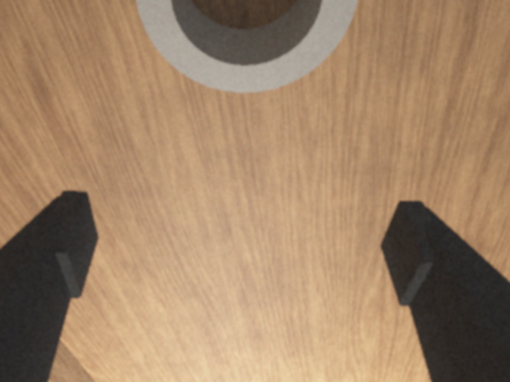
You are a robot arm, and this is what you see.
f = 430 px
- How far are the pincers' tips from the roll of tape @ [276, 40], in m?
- 0.166 meters
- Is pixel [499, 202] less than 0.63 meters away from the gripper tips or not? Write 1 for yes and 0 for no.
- 1
